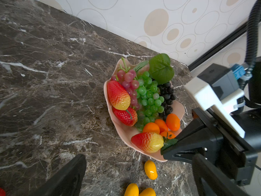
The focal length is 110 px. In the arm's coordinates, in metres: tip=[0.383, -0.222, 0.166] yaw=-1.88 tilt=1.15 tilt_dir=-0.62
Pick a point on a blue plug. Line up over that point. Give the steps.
Blue plug: pixel (237, 71)
Going straight down, the gripper lands at: (89, 170)
Error right in the picture ≈ 0.085 m
Error up in the picture ≈ 0.083 m
Picture right, in the arm's axes = (cos(yaw), sin(yaw)) = (cos(-1.88), sin(-1.88)) = (-0.304, -0.953)
Picture up, in the arm's axes = (-sin(yaw), cos(yaw)) = (0.953, -0.304)
Move = error right * picture right + error up * picture up = 0.085 * (-0.304, -0.953) + 0.083 * (0.953, -0.304) = (0.053, -0.106) m
Target = tip + move = (0.383, -0.222) + (0.053, -0.106) = (0.436, -0.328) m
Length of the move = sqrt(0.053^2 + (-0.106)^2) = 0.119 m
Already lined up (within 0.02 m)? 0.119 >= 0.02, so no
